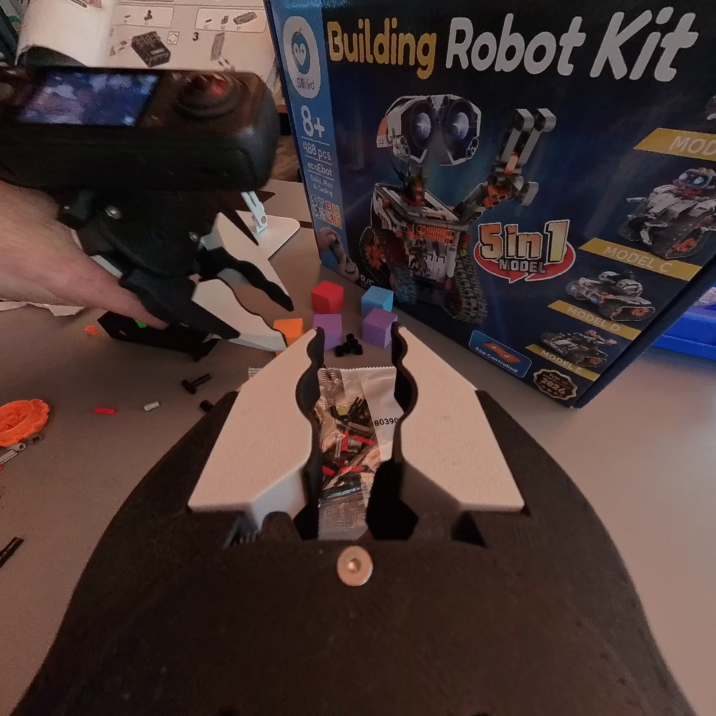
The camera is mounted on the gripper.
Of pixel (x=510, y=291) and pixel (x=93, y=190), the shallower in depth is pixel (x=93, y=190).
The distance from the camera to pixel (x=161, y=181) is 12.0 cm.
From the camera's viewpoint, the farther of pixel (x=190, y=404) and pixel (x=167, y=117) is pixel (x=190, y=404).
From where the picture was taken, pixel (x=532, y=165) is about 16.0 cm away.
